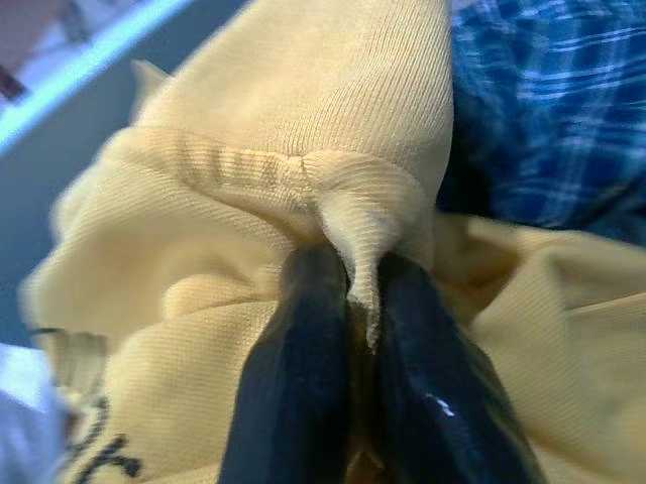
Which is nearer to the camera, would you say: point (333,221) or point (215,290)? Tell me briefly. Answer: Point (333,221) is closer to the camera.
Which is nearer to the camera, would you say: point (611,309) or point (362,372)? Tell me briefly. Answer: Point (362,372) is closer to the camera.
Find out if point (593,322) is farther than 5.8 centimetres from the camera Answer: yes
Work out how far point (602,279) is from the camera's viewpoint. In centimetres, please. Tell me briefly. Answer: 9.9 centimetres from the camera.
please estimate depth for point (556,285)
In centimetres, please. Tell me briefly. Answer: It's roughly 9.6 centimetres from the lens.
